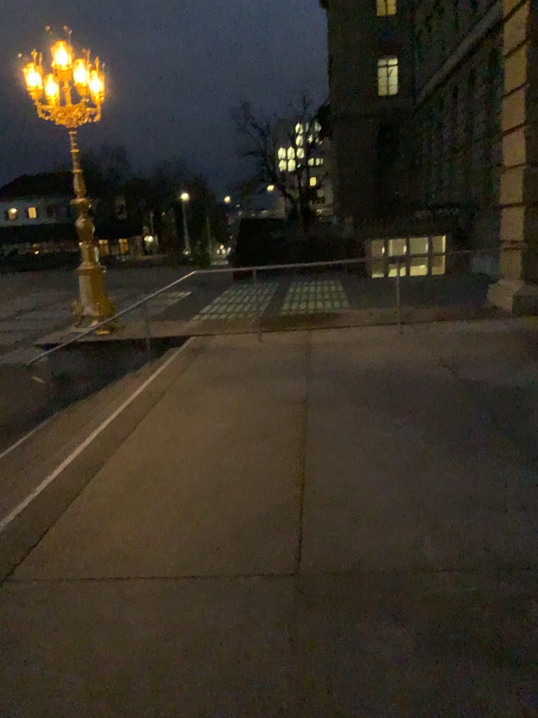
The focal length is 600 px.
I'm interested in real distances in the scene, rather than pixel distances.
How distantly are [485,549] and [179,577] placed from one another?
1.41m

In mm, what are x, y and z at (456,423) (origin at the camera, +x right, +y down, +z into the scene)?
(1390, 532, 4395)

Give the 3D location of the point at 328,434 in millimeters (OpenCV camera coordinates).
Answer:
(440, 612, 4379)

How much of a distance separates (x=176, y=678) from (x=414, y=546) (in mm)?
1270

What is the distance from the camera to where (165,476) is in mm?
3854

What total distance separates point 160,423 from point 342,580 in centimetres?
262

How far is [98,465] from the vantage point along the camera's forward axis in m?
4.14

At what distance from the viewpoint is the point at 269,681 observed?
2.07 m

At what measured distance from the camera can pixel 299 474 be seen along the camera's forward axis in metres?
3.76

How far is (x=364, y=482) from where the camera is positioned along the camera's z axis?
3.57 meters

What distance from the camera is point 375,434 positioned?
14.2 feet

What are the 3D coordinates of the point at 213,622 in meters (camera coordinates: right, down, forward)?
(-0.22, 1.09, 2.40)

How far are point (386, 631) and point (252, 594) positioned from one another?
60cm

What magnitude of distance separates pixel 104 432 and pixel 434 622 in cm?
336

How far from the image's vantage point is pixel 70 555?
2.99 metres

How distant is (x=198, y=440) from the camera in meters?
4.44

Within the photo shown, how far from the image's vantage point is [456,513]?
311 cm

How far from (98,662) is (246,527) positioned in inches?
42.8
